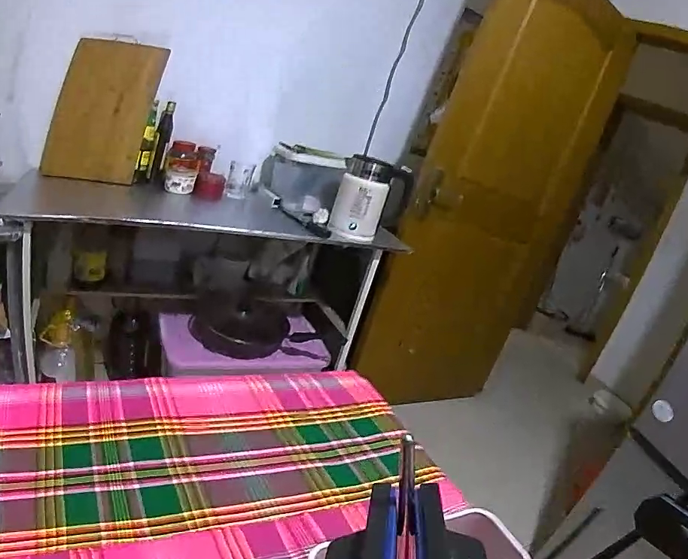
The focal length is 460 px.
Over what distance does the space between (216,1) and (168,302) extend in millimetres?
1017

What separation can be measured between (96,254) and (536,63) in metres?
1.591

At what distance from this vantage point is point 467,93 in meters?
1.398

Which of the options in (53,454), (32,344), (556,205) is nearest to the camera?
(53,454)

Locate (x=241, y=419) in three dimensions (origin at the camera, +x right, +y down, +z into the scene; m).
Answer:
(-0.128, 0.165, 0.535)

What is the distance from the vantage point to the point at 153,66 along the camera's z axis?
124.6cm

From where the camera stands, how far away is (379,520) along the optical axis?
93 mm

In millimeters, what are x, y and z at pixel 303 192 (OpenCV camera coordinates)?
(-134, -286, 1492)

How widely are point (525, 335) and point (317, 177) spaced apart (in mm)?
2410

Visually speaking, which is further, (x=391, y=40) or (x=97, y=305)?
(x=391, y=40)

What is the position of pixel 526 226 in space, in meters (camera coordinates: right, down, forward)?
(0.742, -0.240, 1.814)

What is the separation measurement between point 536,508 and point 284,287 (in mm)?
1287

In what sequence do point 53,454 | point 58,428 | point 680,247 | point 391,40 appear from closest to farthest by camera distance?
point 53,454 → point 58,428 → point 391,40 → point 680,247

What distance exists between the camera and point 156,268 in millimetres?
1450

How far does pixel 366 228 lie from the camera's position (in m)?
1.361

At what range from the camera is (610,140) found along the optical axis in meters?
3.031

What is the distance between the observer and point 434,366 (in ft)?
6.373

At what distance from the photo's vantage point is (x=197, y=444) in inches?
18.63

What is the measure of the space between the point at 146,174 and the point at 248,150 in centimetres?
36.2

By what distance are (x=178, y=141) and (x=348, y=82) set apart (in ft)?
2.059

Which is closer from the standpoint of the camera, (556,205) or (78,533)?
(78,533)

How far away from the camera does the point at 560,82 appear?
152.7cm

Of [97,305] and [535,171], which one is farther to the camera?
[535,171]
